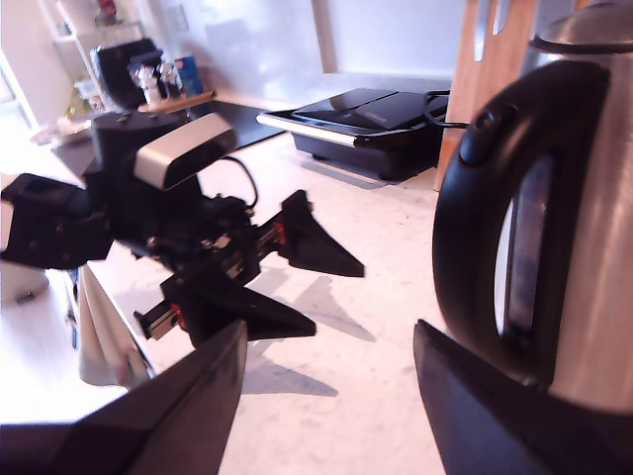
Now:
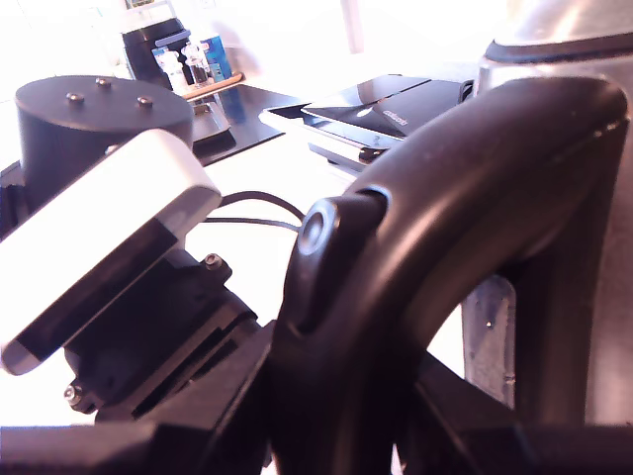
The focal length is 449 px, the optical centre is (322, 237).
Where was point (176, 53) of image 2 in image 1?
[152, 70]
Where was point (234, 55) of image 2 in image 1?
[206, 74]
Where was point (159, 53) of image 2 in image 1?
[135, 70]
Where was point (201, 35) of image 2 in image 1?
[173, 54]
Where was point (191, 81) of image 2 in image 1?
[165, 96]
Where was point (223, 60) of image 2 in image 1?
[196, 78]
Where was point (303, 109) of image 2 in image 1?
[292, 113]
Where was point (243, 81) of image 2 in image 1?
[215, 97]
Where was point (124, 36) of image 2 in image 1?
[98, 52]
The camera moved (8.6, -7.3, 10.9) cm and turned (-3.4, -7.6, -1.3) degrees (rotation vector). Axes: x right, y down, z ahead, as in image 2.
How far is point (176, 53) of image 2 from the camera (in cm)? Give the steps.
In image 1: (152, 70)
Lens distortion: small
Without the rotation = (152, 70) rotated by (3.4, 7.6, 1.3) degrees = (218, 43)
Shift in x = 218 - 176 = 42 px
Pixels from centre = 218 - 322 = -104 px
Depth = (focal length × move right - pixels from centre × move ahead) / shift = (449 × 8.6 - (-104) × 10.9) / 42 = (3861.4 - (-1133.6)) / 42 = 4995 / 42 = 118.9 cm
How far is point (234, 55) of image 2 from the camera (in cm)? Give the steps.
In image 1: (206, 74)
Lens distortion: small
Without the rotation = (206, 74) rotated by (3.4, 7.6, 1.3) degrees = (270, 46)
Shift in x = 270 - 234 = 36 px
Pixels from centre = 270 - 322 = -52 px
Depth = (focal length × move right - pixels from centre × move ahead) / shift = (449 × 8.6 - (-52) × 10.9) / 36 = (3861.4 - (-566.8)) / 36 = 4428.2 / 36 = 123.0 cm
